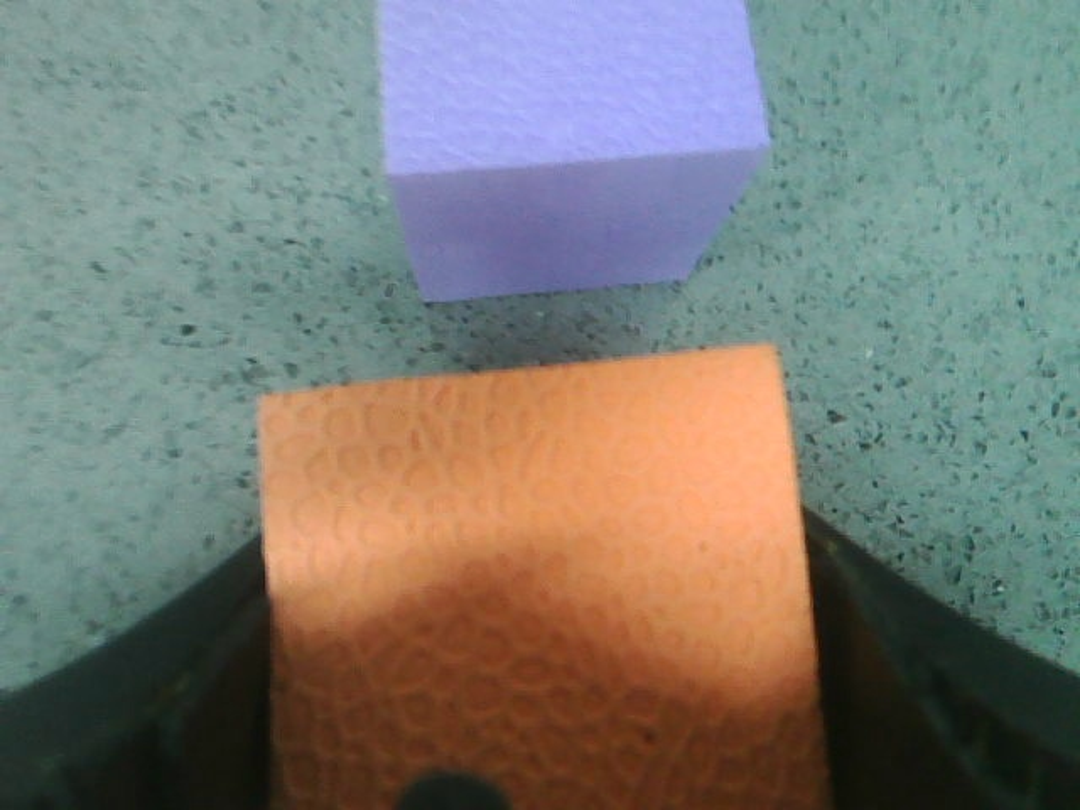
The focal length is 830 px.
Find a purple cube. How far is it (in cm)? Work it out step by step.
Location: (576, 142)
Edges: (386, 151), (767, 134)
Span in the image = √((767 − 386)² + (151 − 134)²) = 381 px
Real span ≈ 5.9 cm
Depth = focal length × real span ÷ span in the image = 830 × 5.9 ÷ 381 = 12.9 cm
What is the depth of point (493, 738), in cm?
8.7
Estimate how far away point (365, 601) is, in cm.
9.0
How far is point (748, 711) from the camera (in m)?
0.089
